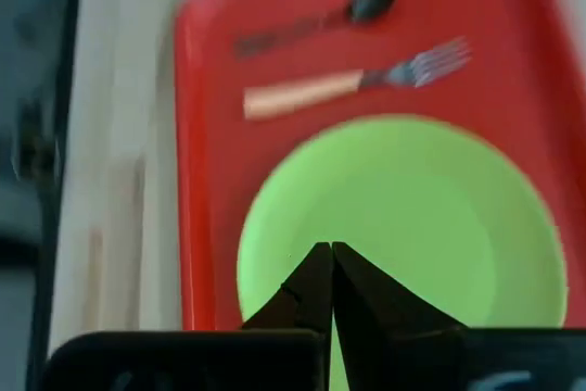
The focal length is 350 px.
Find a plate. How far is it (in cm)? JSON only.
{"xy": [413, 218], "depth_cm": 30.0}
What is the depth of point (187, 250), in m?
0.31
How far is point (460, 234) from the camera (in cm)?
29.1
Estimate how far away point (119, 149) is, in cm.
37.0
